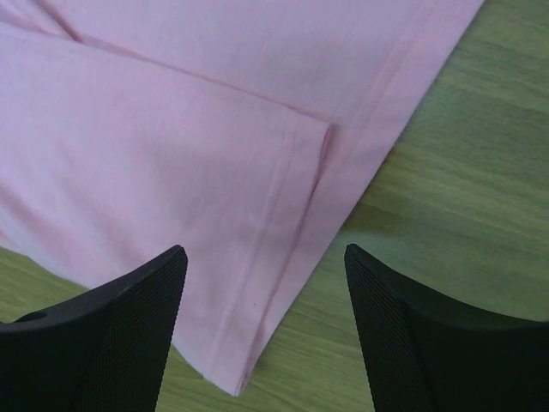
**How far into the scene is point column 42, row 385, counting from the camera?**
62 mm

**Compare point column 278, row 372 with point column 489, row 208: which one is closer to the camera?**
Point column 489, row 208

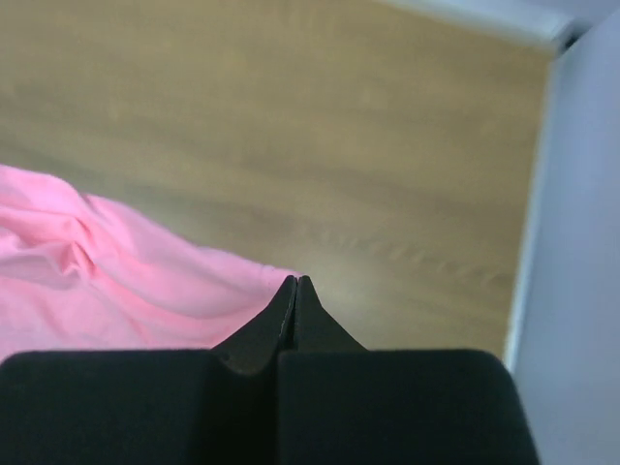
**How far into the scene is point column 383, row 66, counting from the camera?**
397 mm

**Compare point column 582, row 353 with point column 525, row 131: which one is closer to the camera?**
Point column 582, row 353

